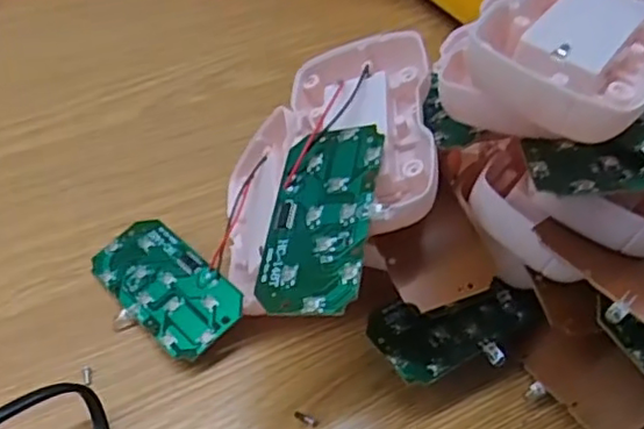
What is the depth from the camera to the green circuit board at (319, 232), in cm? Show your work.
Edge pixels: (335, 130), (305, 315)
Actual span across the line of sight ≈ 6.5 cm
Apparent span = sqrt((335 - 305)^2 + (315 - 130)^2) = 187 px
Focal length ≈ 670 px
Distance from the camera = focal length * actual span / apparent span = 670 * 6.5 / 187 = 23.3 cm
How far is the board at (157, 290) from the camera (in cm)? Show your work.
Edge pixels: (115, 237), (220, 338)
Actual span across the line of sight ≈ 6.1 cm
Apparent span = sqrt((220 - 115)^2 + (338 - 237)^2) = 146 px
Distance from the camera = focal length * actual span / apparent span = 670 * 6.1 / 146 = 28.0 cm
